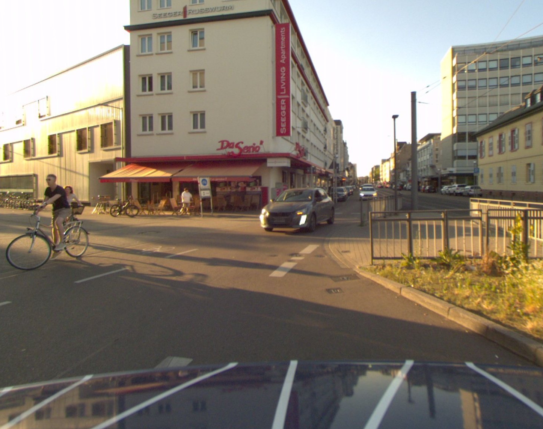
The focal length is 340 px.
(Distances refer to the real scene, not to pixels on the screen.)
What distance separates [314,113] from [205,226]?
102ft

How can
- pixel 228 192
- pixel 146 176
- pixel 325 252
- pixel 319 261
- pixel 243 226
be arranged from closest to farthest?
pixel 319 261 → pixel 325 252 → pixel 243 226 → pixel 146 176 → pixel 228 192

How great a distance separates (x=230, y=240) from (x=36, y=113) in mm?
33693

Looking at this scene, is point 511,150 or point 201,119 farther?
point 511,150

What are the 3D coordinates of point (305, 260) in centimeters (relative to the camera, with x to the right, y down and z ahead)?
(79, 100, 764)

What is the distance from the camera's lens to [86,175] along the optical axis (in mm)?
28687

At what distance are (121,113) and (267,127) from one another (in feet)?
35.1

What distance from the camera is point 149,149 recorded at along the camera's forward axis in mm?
24472

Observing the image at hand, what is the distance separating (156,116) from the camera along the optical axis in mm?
24139

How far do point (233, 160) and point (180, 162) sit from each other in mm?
3942

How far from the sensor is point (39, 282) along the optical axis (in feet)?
21.9

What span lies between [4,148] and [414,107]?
43.6 metres

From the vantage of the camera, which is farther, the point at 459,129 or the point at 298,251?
the point at 459,129

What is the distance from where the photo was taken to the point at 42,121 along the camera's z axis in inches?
1321

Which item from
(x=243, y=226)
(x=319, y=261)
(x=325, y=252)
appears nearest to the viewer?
(x=319, y=261)

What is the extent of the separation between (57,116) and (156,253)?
29.4m

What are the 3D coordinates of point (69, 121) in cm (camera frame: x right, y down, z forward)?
(-1730, -810, 3030)

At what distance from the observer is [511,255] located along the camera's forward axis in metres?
5.43

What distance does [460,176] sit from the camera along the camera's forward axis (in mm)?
72013

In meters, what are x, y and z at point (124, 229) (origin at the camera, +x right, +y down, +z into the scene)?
(-6.13, 0.57, 15.00)

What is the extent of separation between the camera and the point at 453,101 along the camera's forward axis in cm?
6148

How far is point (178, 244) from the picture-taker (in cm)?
1007

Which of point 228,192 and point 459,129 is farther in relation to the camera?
point 459,129
